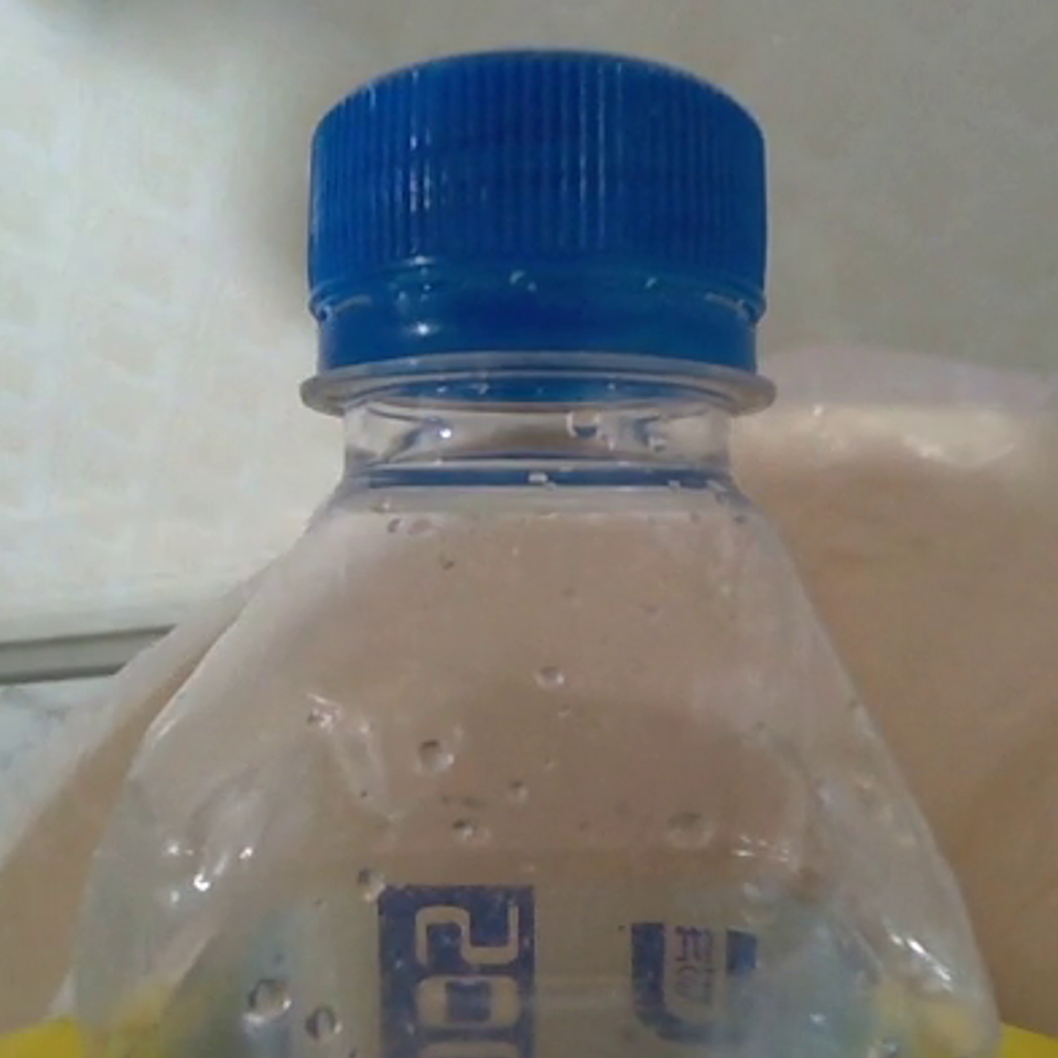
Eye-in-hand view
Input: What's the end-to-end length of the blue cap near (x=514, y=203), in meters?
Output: 0.035 m.
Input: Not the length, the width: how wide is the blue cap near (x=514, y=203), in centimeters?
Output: 2.0 cm.
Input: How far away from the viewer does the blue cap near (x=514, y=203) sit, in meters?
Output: 0.072 m.
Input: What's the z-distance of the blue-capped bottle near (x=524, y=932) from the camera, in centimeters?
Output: 6.2 cm.
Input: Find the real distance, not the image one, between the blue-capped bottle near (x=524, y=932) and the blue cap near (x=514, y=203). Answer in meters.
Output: 0.048 m.
